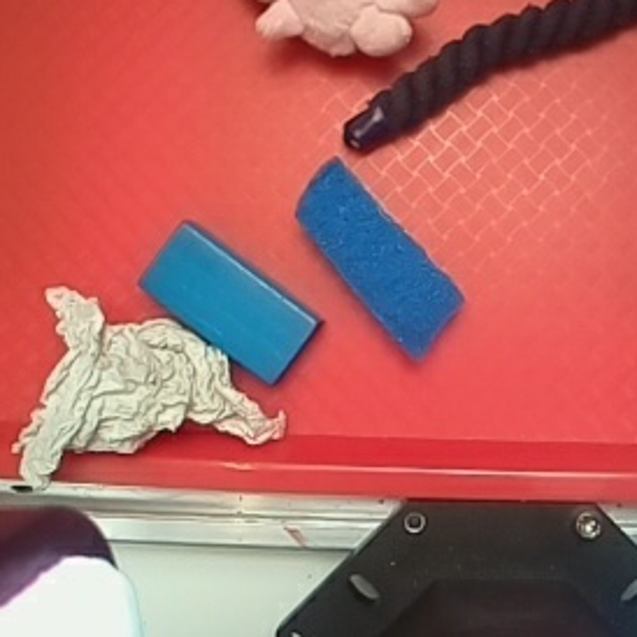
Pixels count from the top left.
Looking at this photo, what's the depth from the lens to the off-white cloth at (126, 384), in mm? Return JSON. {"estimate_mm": 252}
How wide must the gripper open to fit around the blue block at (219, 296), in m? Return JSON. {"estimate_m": 0.030}
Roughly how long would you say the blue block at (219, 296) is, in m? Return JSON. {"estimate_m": 0.060}
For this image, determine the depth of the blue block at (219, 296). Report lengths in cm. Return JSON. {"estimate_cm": 27.1}
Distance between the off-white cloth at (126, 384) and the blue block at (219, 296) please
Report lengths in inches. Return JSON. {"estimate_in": 1.7}
